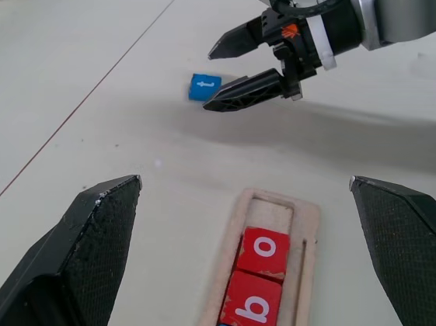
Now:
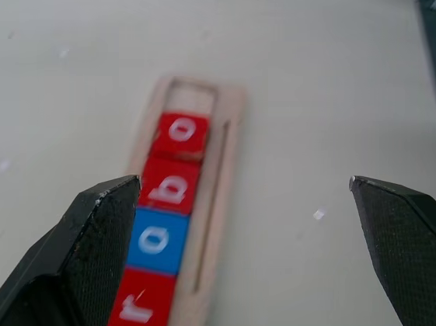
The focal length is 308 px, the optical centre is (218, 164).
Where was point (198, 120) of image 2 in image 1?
[278, 238]
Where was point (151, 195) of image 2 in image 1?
[237, 312]
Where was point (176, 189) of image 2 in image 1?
[261, 309]
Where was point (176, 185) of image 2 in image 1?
[260, 304]
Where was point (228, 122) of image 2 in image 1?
[305, 240]
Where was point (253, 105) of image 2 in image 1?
[328, 224]
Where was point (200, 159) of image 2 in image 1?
[282, 279]
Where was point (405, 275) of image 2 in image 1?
on the gripper
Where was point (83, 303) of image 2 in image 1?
on the gripper
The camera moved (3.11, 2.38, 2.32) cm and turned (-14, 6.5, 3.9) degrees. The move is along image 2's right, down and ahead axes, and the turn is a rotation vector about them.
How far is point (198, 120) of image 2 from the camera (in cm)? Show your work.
Same point in image 1: (278, 238)
Lens distortion: small
With the camera's turn undone = (278, 238) rotated by (14, -6.5, -3.9) degrees = (243, 158)
Disparity in x = 243 - 198 = 45 px
Pixels from centre = 243 - 218 = 25 px
Depth = (focal length * move right - pixels from centre * move ahead) / disparity = (308 * 3.11 - 25 * 2.32) / 45 = (957.88 - 58) / 45 = 899.88 / 45 = 20.0 cm
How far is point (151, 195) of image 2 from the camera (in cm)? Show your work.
Same point in image 1: (237, 312)
Lens distortion: small
With the camera's turn undone = (237, 312) rotated by (14, -6.5, -3.9) degrees = (209, 227)
Disparity in x = 209 - 151 = 58 px
Pixels from centre = 209 - 218 = -9 px
Depth = (focal length * move right - pixels from centre * move ahead) / disparity = (308 * 3.11 - (-9) * 2.32) / 58 = (957.88 - (-20.88)) / 58 = 978.76 / 58 = 16.9 cm
